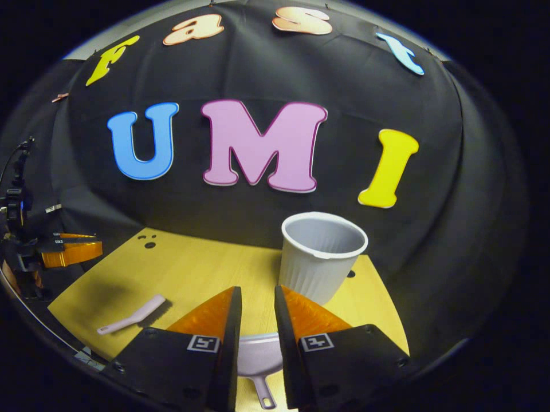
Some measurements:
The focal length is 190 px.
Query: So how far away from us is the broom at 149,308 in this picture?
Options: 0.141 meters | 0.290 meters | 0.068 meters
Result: 0.290 meters
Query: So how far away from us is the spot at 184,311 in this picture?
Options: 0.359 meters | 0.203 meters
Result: 0.359 meters
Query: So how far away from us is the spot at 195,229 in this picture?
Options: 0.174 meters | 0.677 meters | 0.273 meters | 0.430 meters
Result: 0.677 meters
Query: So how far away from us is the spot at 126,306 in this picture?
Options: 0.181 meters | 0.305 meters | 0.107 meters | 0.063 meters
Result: 0.305 meters
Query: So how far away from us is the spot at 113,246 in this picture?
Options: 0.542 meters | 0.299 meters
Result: 0.542 meters
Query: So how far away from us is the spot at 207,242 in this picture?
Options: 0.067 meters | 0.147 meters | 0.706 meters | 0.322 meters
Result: 0.706 meters
